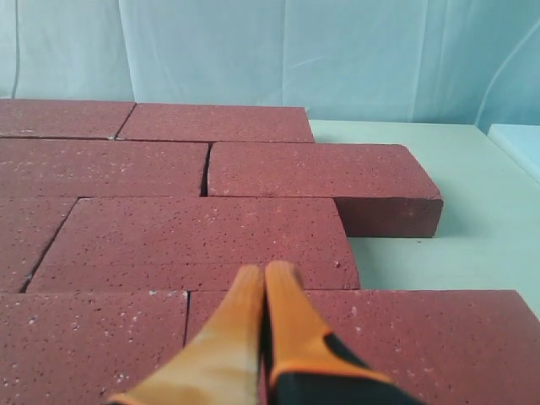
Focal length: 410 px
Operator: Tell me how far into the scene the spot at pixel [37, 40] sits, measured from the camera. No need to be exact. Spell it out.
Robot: sixty-five centimetres
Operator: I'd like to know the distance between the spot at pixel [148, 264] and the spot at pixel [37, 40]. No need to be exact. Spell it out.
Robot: fifty-one centimetres
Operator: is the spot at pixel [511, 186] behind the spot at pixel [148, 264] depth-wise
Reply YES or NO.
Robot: YES
